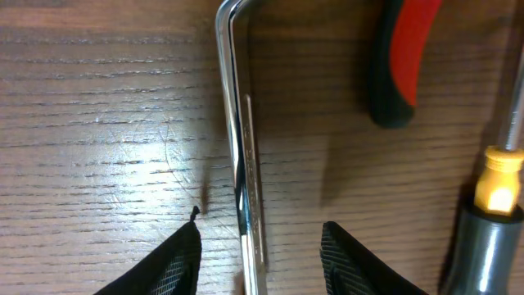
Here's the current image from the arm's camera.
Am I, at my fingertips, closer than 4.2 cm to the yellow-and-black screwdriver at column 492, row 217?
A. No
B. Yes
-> A
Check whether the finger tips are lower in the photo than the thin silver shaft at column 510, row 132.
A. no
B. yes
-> B
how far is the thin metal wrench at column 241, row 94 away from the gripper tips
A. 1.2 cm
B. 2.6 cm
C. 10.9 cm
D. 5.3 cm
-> D
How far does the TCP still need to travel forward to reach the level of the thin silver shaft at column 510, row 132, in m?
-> 0.012 m
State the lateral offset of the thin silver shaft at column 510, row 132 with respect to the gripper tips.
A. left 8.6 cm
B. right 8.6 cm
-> B
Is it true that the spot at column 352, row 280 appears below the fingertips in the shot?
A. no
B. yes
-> B
